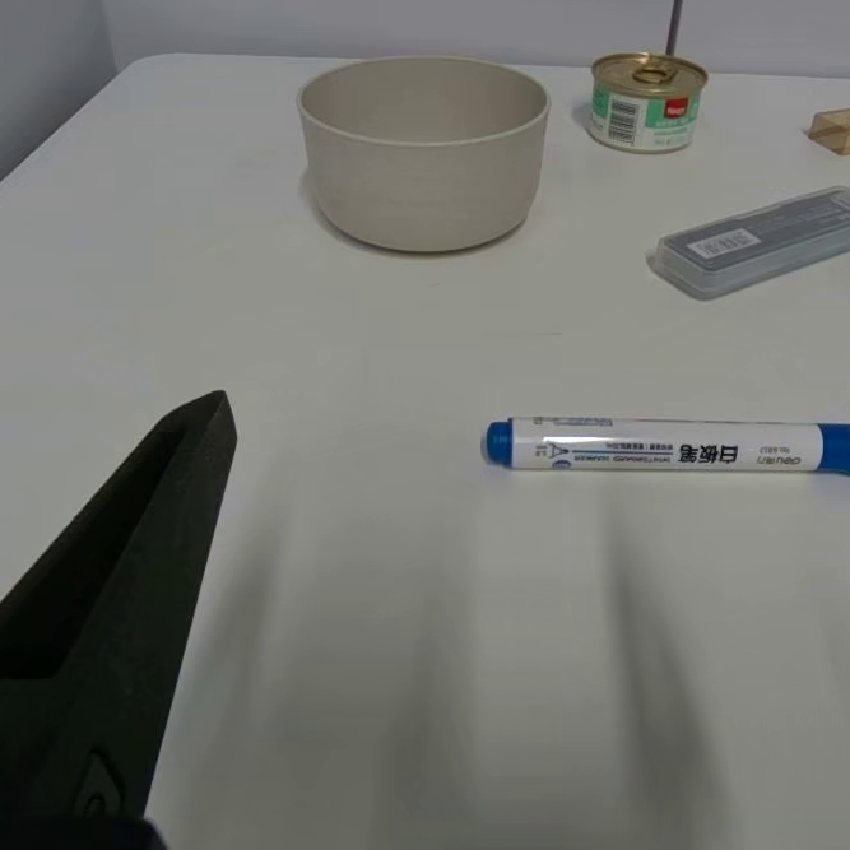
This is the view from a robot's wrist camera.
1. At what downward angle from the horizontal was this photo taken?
40°
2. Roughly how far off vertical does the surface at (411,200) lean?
12°
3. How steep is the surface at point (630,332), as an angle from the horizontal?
0°
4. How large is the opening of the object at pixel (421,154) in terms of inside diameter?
104 millimeters
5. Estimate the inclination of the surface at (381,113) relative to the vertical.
11°
